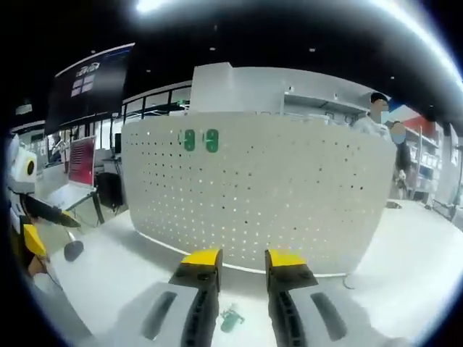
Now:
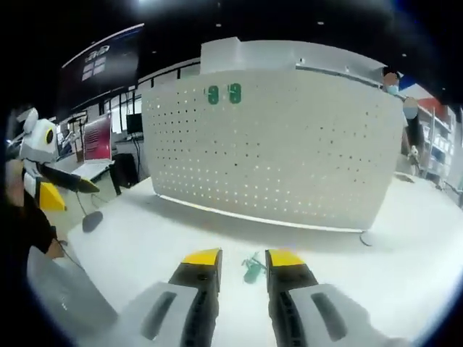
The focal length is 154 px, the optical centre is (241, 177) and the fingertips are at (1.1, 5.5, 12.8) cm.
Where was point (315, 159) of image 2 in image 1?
[298, 203]
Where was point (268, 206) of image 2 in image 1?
[248, 249]
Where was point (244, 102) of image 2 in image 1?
[222, 149]
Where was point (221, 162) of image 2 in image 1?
[199, 207]
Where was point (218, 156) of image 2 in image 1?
[196, 201]
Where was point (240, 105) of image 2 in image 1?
[218, 153]
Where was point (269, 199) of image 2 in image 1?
[250, 242]
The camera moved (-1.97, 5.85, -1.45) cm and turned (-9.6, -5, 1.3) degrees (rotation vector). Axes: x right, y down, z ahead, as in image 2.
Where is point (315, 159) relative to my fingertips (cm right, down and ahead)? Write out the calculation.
Same point in image 1: (298, 203)
Lens distortion: too large to triangulate
Depth by eye ≈ 29.5 cm
Right of the camera ≈ 15.5 cm
Down from the camera ≈ -4.0 cm
From the fingertips = (right, down, depth) - fingertips = (15.5, -4.0, 29.5) - (1.1, 5.5, 12.8) = (14.4, -9.5, 16.7) cm
Between the fingers? no
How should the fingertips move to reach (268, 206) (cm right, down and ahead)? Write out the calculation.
Same point in image 1: (248, 249)
Lens distortion: too large to triangulate
Depth by eye ≈ 37.6 cm
Right of the camera ≈ 6.7 cm
Down from the camera ≈ 7.3 cm
From the fingertips = (right, down, depth) - fingertips = (6.7, 7.3, 37.6) - (1.1, 5.5, 12.8) = (5.6, 1.8, 24.8) cm
Between the fingers? no
